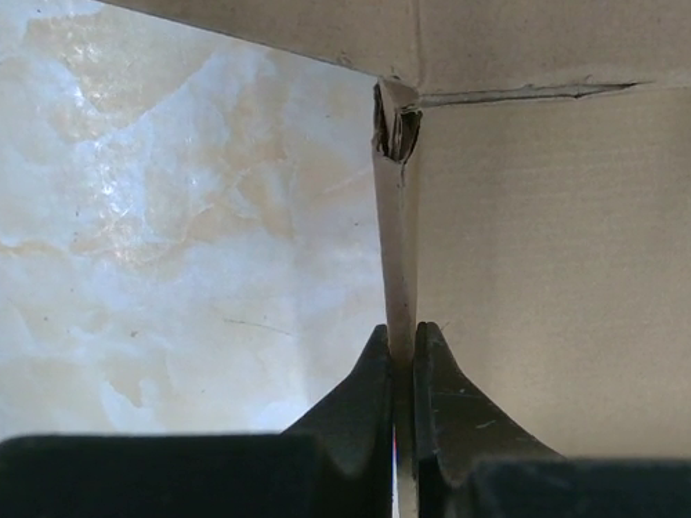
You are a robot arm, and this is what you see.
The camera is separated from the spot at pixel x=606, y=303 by 0.180 m.
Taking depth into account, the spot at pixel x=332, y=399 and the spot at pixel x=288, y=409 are 0.111 m apart.
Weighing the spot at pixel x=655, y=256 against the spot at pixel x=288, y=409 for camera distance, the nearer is the spot at pixel x=655, y=256.
